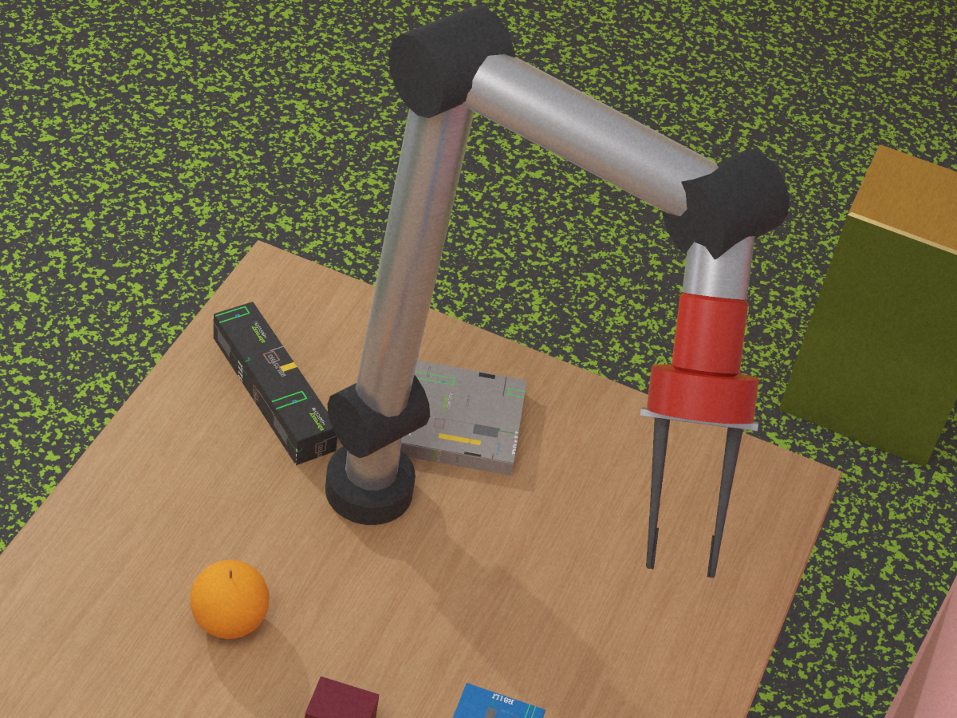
Along the camera's viewing axis, the box seen at (274, 383) is 1.86 metres out.
Relative to the camera, the surface at (459, 91) sits at a depth of 1.38 metres.
Weighing the surface at (805, 37) against the surface at (744, 702) for camera distance, the nearer is the surface at (744, 702).
The actual distance between the box seen at (274, 383) and the surface at (744, 702) is close to 0.57 metres.
From where the picture was taken, the surface at (340, 476) is about 1.79 metres away.
Going straight from the surface at (12, 609) to the surface at (459, 91) covers 0.67 metres.
Measured from the camera, the surface at (439, 453) is 1.85 metres away.
